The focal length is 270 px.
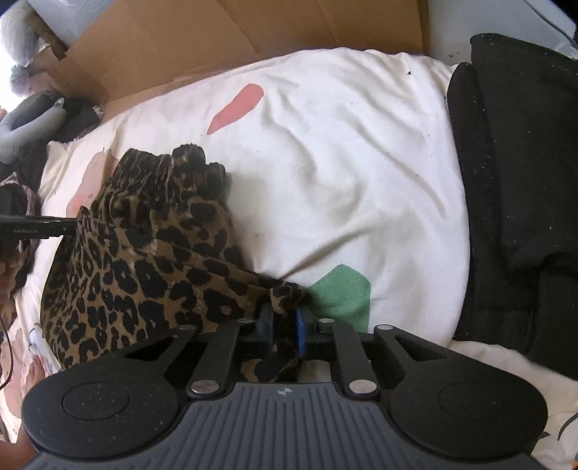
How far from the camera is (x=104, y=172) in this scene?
0.321m

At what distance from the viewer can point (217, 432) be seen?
1.63 inches

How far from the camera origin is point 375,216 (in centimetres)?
15.9

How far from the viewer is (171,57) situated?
0.348 meters

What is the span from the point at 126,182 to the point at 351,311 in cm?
21.7

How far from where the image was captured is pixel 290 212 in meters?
0.182

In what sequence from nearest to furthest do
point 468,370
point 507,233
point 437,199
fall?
1. point 468,370
2. point 507,233
3. point 437,199

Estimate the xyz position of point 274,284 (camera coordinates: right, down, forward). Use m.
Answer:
(-0.007, 0.025, 0.162)

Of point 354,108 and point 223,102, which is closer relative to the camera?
point 354,108

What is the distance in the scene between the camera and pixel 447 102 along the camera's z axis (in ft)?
0.535

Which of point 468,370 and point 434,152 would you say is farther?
point 434,152

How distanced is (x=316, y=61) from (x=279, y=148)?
131mm

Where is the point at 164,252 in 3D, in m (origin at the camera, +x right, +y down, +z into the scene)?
(-0.072, 0.005, 0.147)

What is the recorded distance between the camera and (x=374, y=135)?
183 millimetres

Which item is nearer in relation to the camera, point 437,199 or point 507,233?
point 507,233

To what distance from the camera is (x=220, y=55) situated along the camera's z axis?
1.074 feet

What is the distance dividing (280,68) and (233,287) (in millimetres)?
264

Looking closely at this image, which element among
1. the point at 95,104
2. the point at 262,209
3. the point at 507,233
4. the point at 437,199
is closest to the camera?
the point at 507,233

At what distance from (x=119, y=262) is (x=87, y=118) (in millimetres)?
638

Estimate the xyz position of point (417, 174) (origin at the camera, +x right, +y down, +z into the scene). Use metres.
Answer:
(0.088, -0.046, 0.158)

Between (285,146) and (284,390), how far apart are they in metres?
0.194

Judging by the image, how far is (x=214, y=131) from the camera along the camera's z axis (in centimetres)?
25.8

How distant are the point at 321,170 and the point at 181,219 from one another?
0.106m
